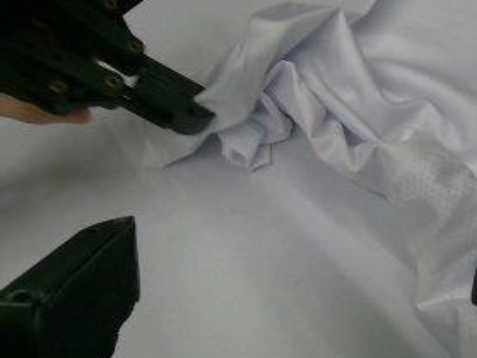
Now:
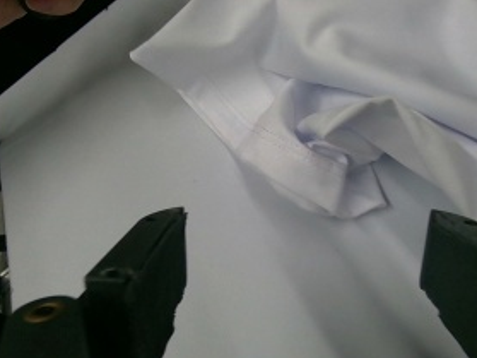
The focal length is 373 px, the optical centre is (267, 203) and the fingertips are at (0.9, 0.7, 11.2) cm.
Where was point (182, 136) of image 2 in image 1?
[118, 162]
